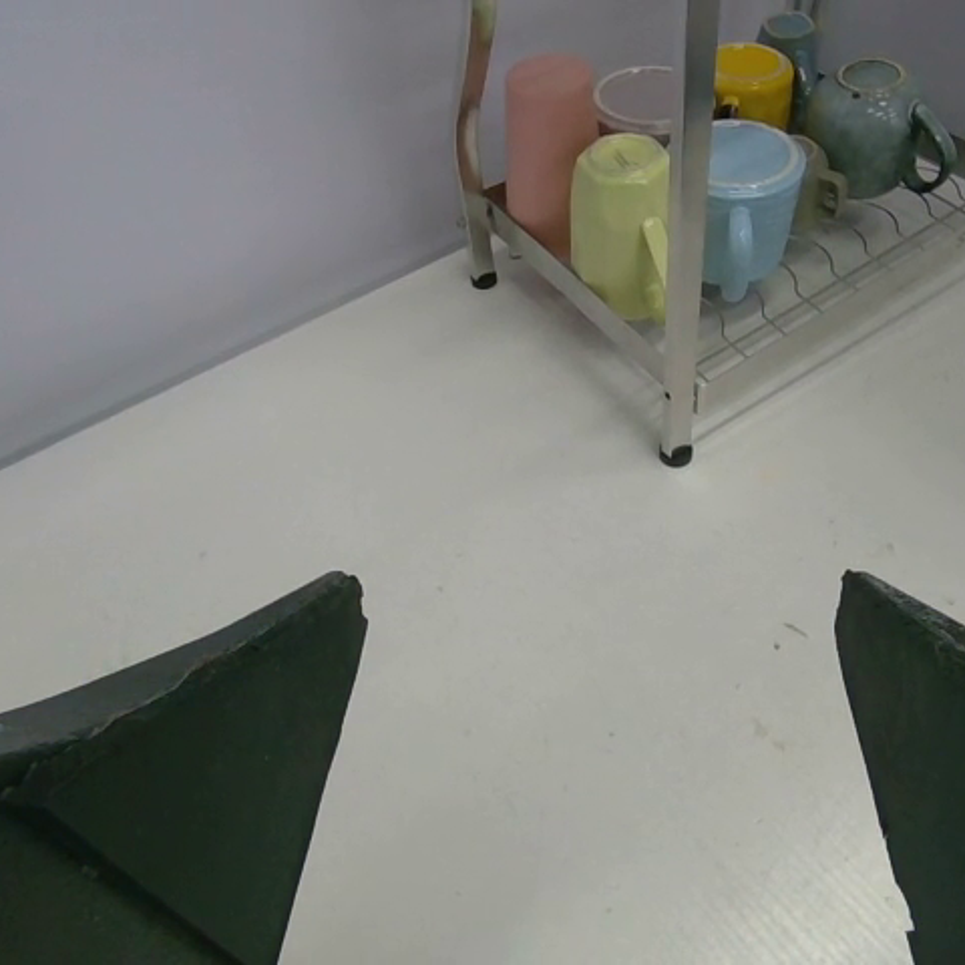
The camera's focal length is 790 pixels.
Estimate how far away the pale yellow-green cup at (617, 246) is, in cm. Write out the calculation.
True size ≈ 11.9 cm
Opposite edges: (616, 313), (621, 136)
Size in the image = √((621 − 616)² + (313 − 136)²) = 177 px
Distance from the camera = focal length × true size ÷ size in the image = 790 × 11.9 ÷ 177 = 53.1 cm
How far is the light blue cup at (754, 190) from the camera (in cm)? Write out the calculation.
True size ≈ 12.6 cm
Opposite edges: (747, 290), (760, 125)
Size in the image = √((760 − 747)² + (290 − 125)²) = 166 px
Distance from the camera = focal length × true size ÷ size in the image = 790 × 12.6 ÷ 166 = 60.0 cm
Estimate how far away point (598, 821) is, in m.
0.410
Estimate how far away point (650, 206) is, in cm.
52.0
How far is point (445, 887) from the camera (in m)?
0.393
